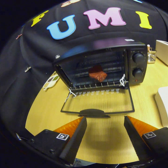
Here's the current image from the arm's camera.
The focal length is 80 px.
Operator: which is deeper the spot at (x=145, y=50) or the toaster oven door located at (x=98, y=104)
Robot: toaster oven door located at (x=98, y=104)
Operator: which is deeper the food located at (x=97, y=74) or the pale wooden bench located at (x=106, y=137)
Robot: food
Operator: which is deeper the spot at (x=97, y=92) or the spot at (x=47, y=71)
Robot: spot at (x=47, y=71)
Operator: which is deeper the spot at (x=49, y=120) or the spot at (x=139, y=54)
Robot: spot at (x=49, y=120)
Operator: which is deeper the spot at (x=147, y=43) or the spot at (x=167, y=77)
Robot: spot at (x=147, y=43)
Operator: Estimate the true distance between the pale wooden bench located at (x=106, y=137) and the toaster oven door located at (x=98, y=104). Give it in millimetres. No need to be exact. Leave out the unit.
Robot: 148
